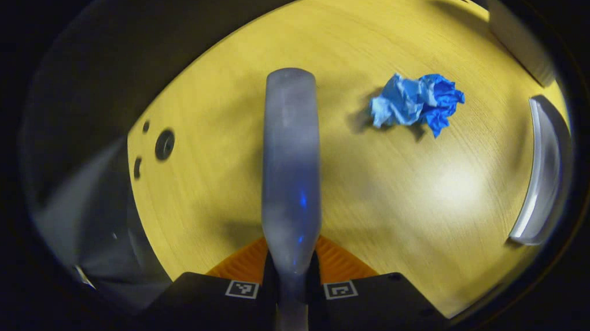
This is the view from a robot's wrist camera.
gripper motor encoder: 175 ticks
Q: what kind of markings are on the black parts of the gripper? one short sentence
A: They have square black-and-white markers on them.
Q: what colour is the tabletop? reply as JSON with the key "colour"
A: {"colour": "yellow"}
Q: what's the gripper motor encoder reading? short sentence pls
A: The gripper motor encoder reads 175 ticks.
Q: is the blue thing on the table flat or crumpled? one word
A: Crumpled
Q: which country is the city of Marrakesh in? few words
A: It's in Morocco
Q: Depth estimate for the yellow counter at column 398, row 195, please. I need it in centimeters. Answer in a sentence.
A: The yellow counter at column 398, row 195 appears at a camera distance of 12.2 centimetres.
